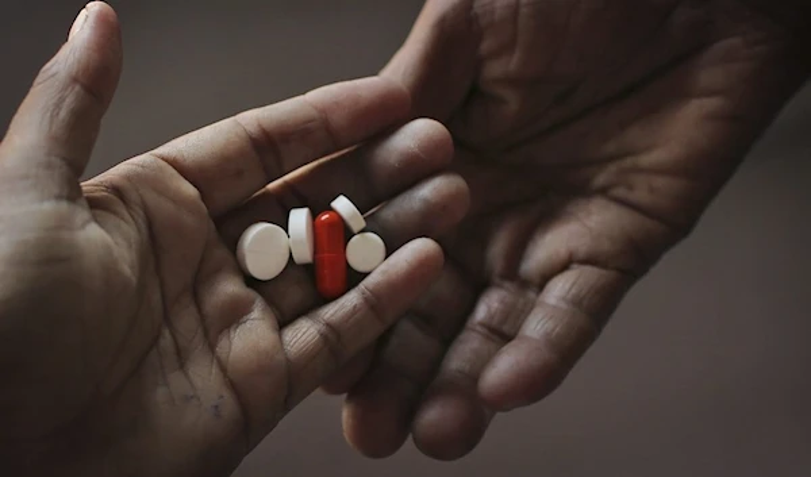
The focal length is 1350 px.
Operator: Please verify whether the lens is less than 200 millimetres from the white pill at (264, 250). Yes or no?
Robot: no
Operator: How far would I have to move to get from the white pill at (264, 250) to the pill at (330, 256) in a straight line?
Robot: From the white pill at (264, 250) to the pill at (330, 256) it is 16 millimetres.
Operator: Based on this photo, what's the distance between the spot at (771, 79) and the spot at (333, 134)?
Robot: The spot at (771, 79) and the spot at (333, 134) sit about 112 millimetres from each other.
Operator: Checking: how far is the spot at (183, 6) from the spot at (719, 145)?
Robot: Straight-line distance, the spot at (183, 6) to the spot at (719, 145): 175 millimetres.
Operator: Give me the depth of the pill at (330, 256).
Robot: Along the camera's viewing axis, the pill at (330, 256) is 312 millimetres out.
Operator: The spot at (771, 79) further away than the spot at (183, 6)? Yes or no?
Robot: no
